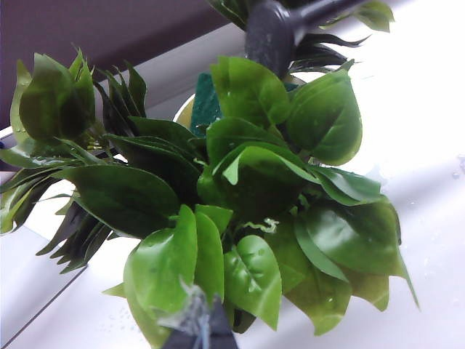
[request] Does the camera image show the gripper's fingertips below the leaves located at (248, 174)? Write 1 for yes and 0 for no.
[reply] 1
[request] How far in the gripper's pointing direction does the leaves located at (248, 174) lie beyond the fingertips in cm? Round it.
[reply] 9cm
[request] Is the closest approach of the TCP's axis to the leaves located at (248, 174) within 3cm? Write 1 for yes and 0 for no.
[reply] 1
